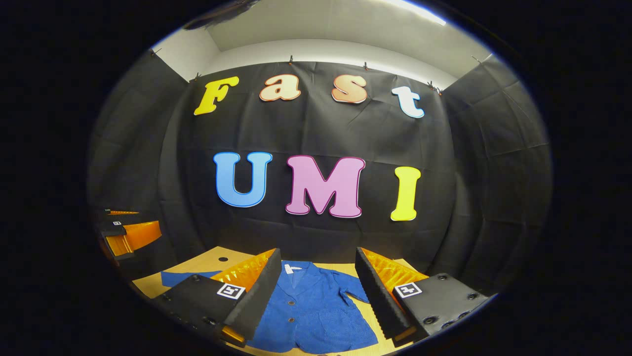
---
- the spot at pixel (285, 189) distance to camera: 74 centimeters
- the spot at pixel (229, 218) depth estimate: 75 centimeters
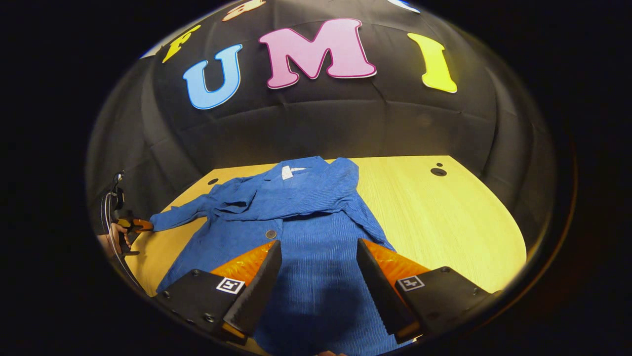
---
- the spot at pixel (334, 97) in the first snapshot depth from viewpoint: 78 centimeters
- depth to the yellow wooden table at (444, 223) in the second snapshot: 23 centimeters
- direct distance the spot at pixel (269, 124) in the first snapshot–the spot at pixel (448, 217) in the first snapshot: 120 centimeters
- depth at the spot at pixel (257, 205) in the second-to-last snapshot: 75 centimeters
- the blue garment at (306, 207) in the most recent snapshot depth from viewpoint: 31 centimeters
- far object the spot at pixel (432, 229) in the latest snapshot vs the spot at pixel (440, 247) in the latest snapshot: the spot at pixel (432, 229) in the latest snapshot
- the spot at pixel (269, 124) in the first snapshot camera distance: 76 centimeters
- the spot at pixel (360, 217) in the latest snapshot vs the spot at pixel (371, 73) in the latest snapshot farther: the spot at pixel (371, 73) in the latest snapshot
